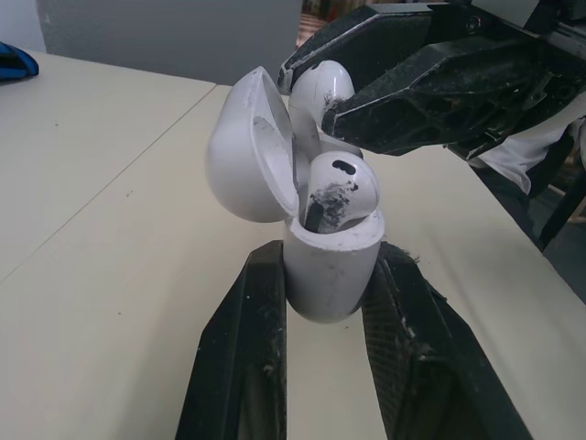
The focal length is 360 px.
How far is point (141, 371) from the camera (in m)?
0.18
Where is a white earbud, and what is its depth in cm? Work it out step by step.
Pixel: (344, 192)
Opposite edges: (339, 230), (348, 153)
Size in pixels = sqrt((348 - 339)^2 + (230 - 153)^2) = 78 px
Physical size ≈ 1.5 cm
Distance from the camera = focal length * physical size / size in pixels = 360 * 1.5 / 78 = 6.9 cm
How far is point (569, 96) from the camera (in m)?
0.11
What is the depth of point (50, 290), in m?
0.21
